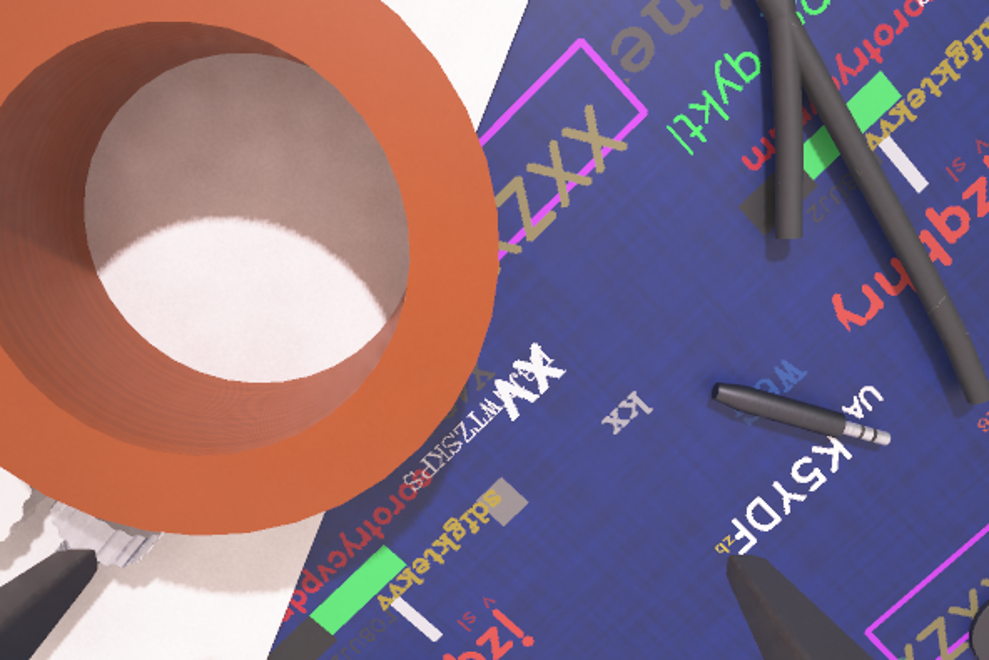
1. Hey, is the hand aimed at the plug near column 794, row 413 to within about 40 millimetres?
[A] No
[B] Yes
A
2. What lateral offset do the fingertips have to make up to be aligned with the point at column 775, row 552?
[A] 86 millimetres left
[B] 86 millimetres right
B
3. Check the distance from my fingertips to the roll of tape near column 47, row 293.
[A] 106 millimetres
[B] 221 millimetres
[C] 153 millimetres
A
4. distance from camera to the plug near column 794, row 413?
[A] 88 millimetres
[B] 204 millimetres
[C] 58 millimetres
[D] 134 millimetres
B
